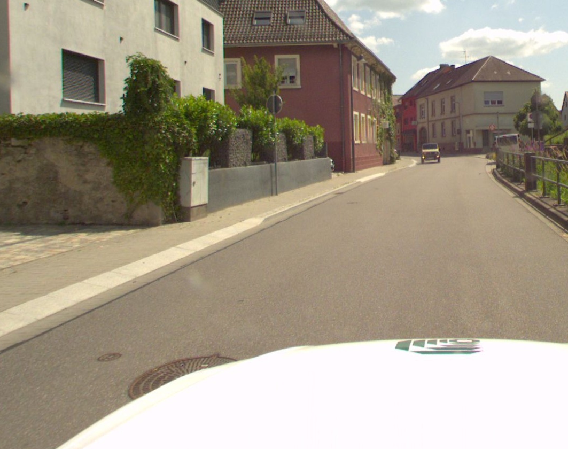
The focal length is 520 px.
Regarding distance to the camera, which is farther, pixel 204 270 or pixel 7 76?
pixel 7 76

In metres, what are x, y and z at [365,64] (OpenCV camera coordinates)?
(5.25, -10.21, 32.89)

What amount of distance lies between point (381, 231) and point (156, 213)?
4.49m

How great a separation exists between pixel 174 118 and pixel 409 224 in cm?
506

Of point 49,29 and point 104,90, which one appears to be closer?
point 49,29

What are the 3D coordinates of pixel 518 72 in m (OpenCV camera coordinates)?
(28.31, -18.01, 57.16)

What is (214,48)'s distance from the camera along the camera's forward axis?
23.7 meters

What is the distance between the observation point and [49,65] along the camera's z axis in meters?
14.3

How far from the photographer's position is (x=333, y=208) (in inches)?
505

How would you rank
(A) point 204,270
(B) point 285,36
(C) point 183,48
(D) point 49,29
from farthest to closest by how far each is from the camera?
(B) point 285,36 → (C) point 183,48 → (D) point 49,29 → (A) point 204,270

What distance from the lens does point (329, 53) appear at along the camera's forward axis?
28544 millimetres

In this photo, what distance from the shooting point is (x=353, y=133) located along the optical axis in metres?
28.9

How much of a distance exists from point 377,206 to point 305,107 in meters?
17.4

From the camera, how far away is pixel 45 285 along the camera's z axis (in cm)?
656

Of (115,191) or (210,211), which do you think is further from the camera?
(210,211)

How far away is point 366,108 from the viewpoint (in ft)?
109

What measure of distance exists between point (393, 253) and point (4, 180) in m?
7.44

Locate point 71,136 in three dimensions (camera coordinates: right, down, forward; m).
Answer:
(-3.69, -1.68, 10.85)

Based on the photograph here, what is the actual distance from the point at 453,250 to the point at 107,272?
4342 millimetres

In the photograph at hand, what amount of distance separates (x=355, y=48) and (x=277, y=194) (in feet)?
51.1

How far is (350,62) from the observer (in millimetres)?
28924

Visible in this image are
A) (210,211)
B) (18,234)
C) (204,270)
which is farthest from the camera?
(210,211)

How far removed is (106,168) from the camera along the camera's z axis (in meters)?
11.0
